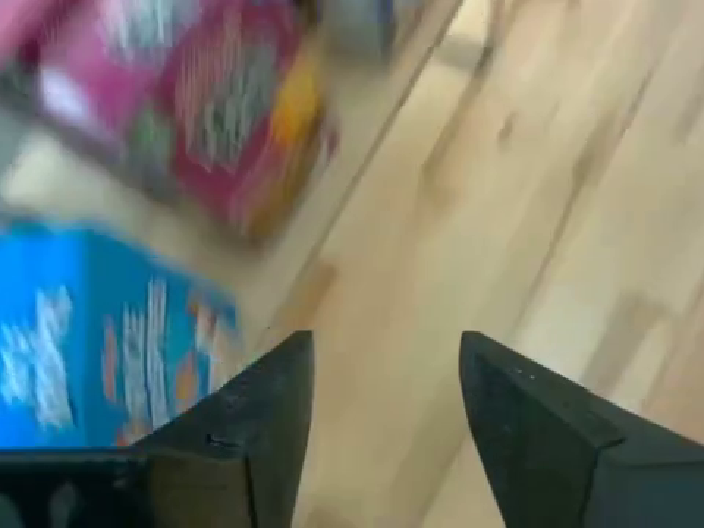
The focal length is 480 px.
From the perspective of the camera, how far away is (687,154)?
1.226 feet

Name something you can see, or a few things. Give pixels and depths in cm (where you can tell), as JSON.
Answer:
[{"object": "pink box", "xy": [209, 101], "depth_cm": 15.7}, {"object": "blue box", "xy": [63, 352]}]

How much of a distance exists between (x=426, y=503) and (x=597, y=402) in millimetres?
313

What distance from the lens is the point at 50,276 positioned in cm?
13.9

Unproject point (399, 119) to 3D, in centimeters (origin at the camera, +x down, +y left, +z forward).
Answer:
(-12.7, -4.2, 42.1)

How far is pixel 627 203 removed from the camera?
372 millimetres

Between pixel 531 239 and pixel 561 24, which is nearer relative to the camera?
pixel 531 239

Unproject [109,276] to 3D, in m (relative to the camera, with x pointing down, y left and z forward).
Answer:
(0.004, 0.079, 0.153)

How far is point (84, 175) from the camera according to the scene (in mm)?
280

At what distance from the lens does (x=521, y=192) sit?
0.39 metres

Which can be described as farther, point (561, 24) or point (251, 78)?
point (561, 24)

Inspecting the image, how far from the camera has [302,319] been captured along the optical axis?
0.39m

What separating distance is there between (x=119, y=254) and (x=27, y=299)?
31 mm

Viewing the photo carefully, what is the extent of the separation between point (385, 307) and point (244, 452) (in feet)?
1.08

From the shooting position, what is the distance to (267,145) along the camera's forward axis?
0.20 meters

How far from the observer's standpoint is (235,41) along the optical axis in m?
0.15

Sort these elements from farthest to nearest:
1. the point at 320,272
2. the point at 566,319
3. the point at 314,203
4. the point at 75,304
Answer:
1. the point at 320,272
2. the point at 566,319
3. the point at 314,203
4. the point at 75,304

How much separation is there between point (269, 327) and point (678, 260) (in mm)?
309
